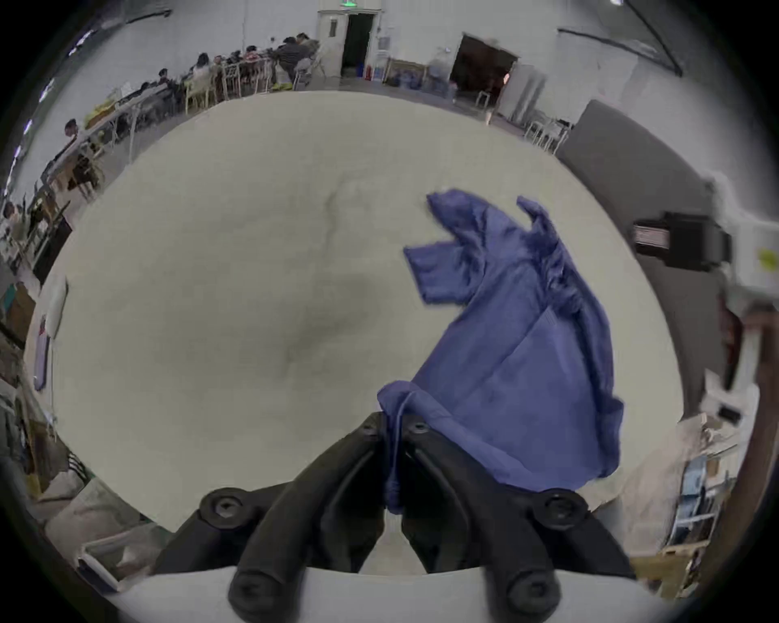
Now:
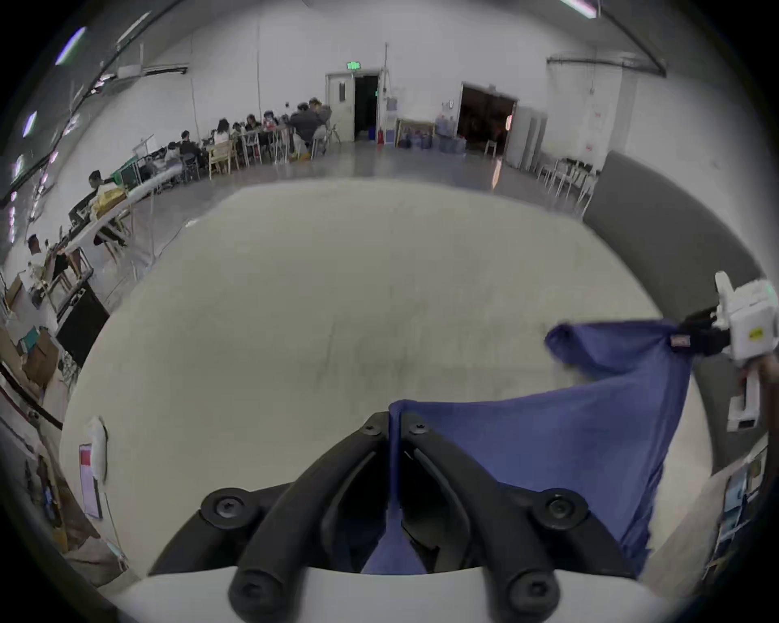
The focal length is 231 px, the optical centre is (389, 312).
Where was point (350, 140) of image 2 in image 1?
[336, 75]
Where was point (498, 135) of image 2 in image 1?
[492, 86]
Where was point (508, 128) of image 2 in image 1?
[504, 82]
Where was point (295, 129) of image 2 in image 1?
[278, 61]
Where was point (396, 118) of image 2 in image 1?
[387, 57]
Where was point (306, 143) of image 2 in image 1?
[289, 74]
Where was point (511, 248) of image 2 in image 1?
[478, 144]
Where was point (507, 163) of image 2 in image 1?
[498, 113]
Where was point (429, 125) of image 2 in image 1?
[422, 67]
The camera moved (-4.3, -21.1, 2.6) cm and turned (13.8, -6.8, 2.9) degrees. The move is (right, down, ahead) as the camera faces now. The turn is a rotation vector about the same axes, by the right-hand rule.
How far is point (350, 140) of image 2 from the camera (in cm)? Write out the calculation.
In image 1: (336, 75)
Lens distortion: too large to triangulate
Estimated depth ≈ 520.1 cm
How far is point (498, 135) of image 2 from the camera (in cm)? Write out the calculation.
In image 1: (492, 86)
Lens distortion: too large to triangulate
Estimated depth ≈ 507.6 cm
